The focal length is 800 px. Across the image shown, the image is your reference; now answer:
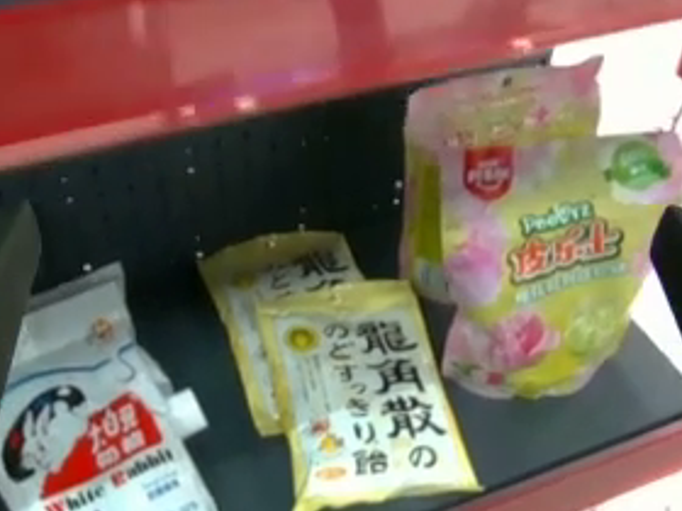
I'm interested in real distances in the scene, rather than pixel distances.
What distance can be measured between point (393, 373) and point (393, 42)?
1.307ft

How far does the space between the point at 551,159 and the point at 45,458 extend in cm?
39.2

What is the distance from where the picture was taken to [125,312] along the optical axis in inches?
23.68

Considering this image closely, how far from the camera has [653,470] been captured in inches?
24.88

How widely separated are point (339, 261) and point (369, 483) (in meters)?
0.215

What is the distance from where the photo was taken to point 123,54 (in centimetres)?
21.2

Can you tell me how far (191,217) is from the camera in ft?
2.212

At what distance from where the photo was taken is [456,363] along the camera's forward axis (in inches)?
24.54

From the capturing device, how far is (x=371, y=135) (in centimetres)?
70.2

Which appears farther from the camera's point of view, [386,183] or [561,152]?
[386,183]

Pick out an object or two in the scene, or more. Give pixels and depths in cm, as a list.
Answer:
- pink-green pouch [537,232]: 55.1 cm
- white bag [98,461]: 52.3 cm
- yellow bag [351,400]: 58.6 cm

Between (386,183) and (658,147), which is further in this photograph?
(386,183)

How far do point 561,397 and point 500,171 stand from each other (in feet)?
0.657

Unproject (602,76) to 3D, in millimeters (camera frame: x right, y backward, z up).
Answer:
(213, -673, 146)

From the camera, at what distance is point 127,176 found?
623mm

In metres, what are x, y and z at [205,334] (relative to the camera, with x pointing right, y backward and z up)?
(-0.112, -0.648, -0.065)

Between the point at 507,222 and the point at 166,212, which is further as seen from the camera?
the point at 166,212

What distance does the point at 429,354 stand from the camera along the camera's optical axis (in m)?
0.627
